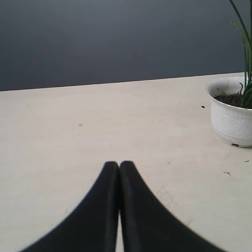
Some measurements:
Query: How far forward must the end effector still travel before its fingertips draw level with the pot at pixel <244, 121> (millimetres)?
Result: 288 millimetres
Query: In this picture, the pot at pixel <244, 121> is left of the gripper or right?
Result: Right
